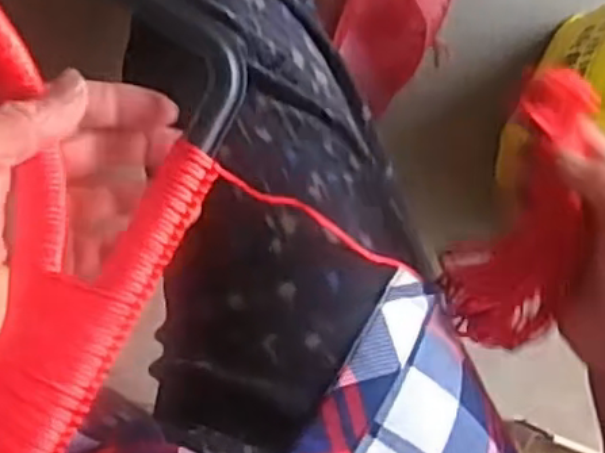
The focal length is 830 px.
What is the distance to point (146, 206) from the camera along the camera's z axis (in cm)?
35.9

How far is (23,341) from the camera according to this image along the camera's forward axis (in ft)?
1.144

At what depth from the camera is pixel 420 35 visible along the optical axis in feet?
2.533

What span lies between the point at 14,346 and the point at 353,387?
155mm

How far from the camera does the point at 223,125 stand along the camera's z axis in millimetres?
364

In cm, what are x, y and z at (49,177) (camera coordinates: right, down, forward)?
(-10.5, -2.0, 35.2)

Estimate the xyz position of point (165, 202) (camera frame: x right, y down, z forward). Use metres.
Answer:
(-0.058, -0.010, 0.359)

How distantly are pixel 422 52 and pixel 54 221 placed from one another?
1.638ft

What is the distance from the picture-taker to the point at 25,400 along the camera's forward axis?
34.8 centimetres

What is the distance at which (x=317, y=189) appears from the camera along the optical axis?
0.470 meters

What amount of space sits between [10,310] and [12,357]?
0.063 ft

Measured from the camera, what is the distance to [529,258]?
43.7 cm

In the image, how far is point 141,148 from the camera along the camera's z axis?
391mm

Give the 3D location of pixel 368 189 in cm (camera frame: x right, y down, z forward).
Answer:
(3.9, -2.1, 48.4)

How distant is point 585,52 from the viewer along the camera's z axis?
0.685 metres
